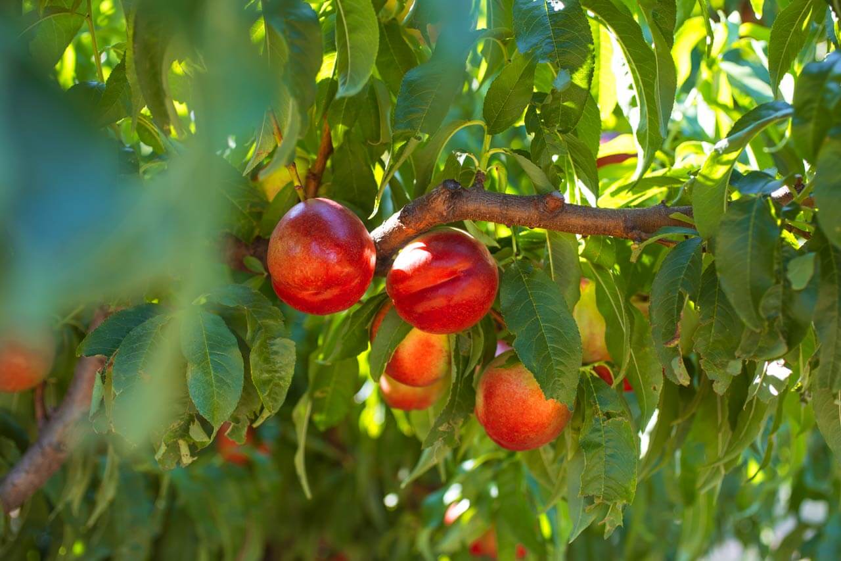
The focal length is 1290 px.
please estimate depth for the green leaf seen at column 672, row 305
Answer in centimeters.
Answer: 83.3
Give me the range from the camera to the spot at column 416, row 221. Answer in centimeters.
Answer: 88.0
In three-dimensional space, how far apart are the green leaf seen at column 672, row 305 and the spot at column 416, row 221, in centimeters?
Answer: 18.1
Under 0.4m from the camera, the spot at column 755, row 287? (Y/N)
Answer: N.
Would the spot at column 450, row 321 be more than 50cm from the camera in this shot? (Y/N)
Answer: Y.
